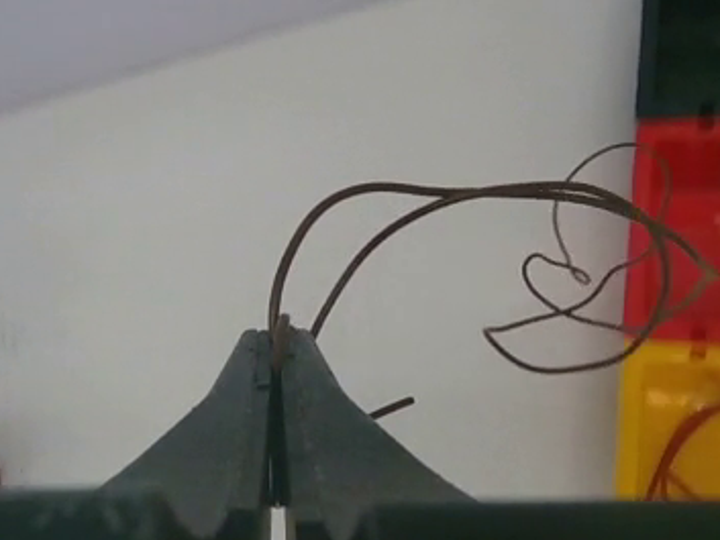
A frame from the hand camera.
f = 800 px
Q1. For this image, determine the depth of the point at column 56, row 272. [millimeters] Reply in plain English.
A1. The camera is 651 millimeters from the point at column 56, row 272.

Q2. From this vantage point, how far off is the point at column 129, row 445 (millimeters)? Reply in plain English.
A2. It's roughly 577 millimeters from the lens.

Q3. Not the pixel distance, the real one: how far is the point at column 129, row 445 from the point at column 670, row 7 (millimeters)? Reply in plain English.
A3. Estimated: 465 millimeters.

